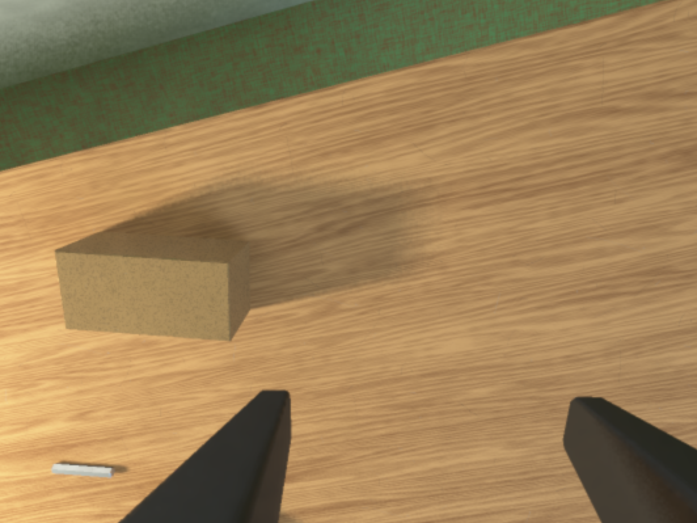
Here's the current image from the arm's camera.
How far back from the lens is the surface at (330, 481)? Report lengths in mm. 400
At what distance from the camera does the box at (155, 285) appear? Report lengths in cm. 29.2
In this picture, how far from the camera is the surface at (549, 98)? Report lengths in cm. 30.1
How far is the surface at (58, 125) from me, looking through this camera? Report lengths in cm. 111.3
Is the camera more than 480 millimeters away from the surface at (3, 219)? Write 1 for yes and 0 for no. 0
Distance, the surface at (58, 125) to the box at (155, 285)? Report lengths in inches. 42.1
